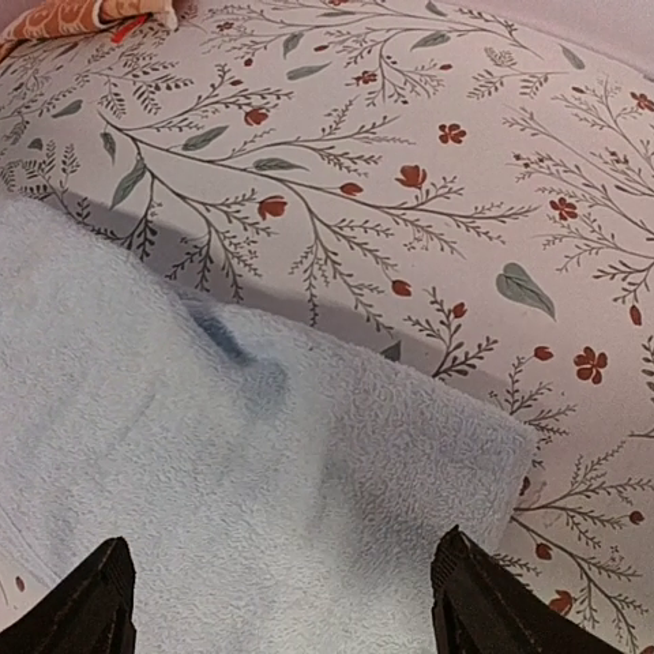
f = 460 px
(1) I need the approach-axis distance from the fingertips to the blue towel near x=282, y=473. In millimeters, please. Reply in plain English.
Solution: The forward distance from the fingertips along the approach axis to the blue towel near x=282, y=473 is 67 millimeters.
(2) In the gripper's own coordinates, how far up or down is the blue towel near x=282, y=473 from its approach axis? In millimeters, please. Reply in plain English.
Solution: The up/down offset of the blue towel near x=282, y=473 from the tool axis, in the tool frame, is 36 millimeters down.
